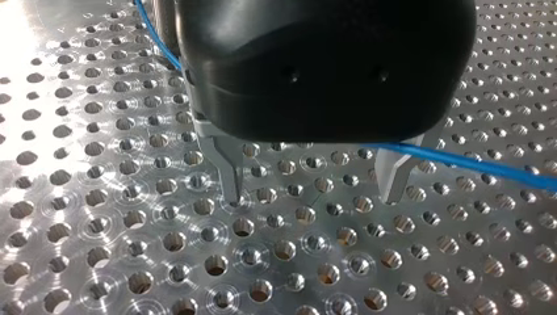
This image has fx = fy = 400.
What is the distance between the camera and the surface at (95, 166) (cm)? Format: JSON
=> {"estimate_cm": 18.2}
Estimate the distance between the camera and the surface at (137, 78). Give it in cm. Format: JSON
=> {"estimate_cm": 22.2}
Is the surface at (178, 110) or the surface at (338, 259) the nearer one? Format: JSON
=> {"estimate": "surface at (338, 259)"}
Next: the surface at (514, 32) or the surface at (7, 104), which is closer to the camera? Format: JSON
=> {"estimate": "surface at (7, 104)"}
